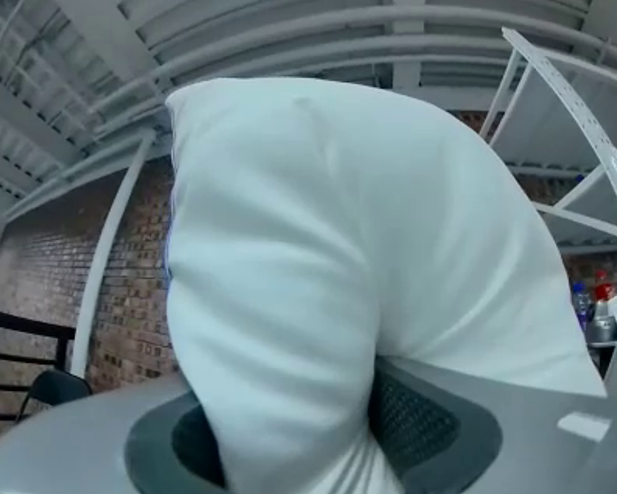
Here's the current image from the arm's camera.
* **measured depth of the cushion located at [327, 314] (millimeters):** 78
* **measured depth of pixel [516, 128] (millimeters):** 707
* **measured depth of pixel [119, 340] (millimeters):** 1132
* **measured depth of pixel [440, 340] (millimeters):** 96
